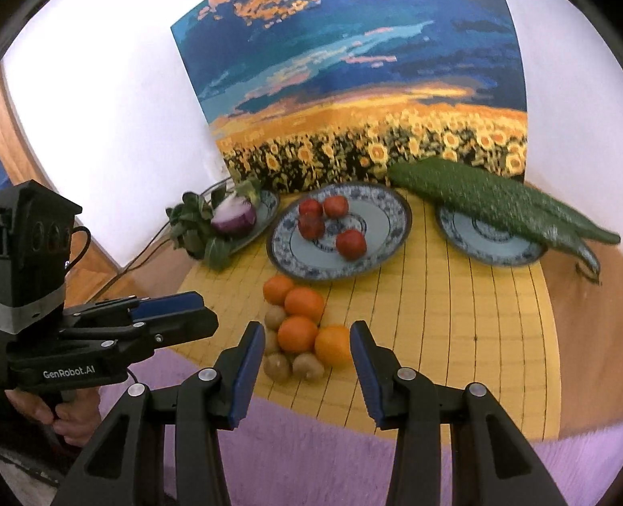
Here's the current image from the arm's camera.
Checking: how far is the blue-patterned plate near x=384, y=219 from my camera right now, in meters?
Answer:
0.286 meters
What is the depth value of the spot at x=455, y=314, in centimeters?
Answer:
18.3 centimeters
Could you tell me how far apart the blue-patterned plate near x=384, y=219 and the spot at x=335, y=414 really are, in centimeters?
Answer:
21.8 centimeters
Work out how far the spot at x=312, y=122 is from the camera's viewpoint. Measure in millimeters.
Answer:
319 millimeters
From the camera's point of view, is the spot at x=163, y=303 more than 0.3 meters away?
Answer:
no
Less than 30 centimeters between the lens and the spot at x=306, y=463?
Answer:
yes
